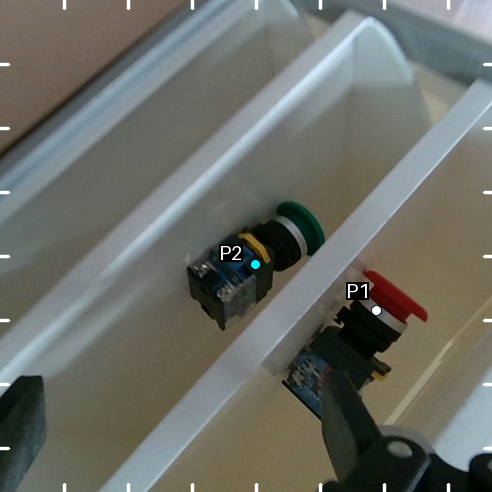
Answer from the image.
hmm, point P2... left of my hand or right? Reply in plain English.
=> Right for point P2.
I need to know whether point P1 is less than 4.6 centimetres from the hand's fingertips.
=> no
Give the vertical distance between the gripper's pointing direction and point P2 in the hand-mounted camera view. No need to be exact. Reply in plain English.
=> Move 2 centimetres up.
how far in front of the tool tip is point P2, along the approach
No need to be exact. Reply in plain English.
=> Around 9 centimetres forward.
